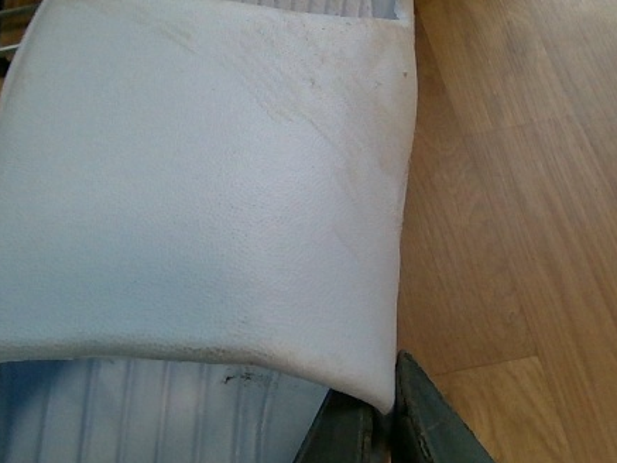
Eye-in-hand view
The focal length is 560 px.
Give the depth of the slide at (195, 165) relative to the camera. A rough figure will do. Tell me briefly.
The slide at (195, 165) lies at roughly 9 centimetres from the camera.
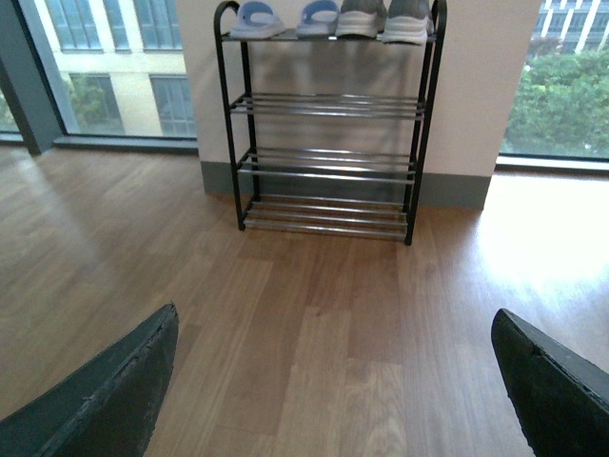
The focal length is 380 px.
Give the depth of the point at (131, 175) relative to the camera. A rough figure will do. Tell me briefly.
The point at (131, 175) lies at roughly 151 centimetres from the camera.
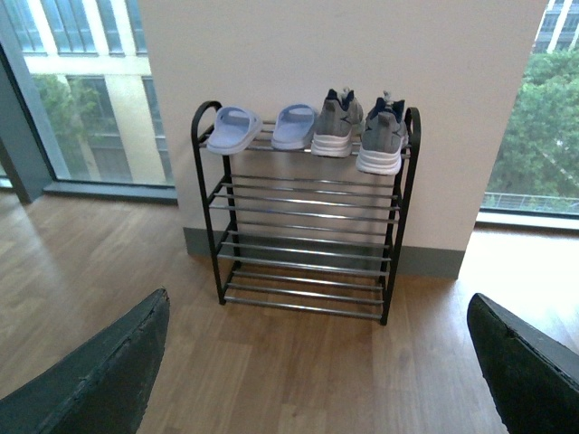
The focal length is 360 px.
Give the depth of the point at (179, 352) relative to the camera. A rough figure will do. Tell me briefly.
The point at (179, 352) lies at roughly 98 centimetres from the camera.
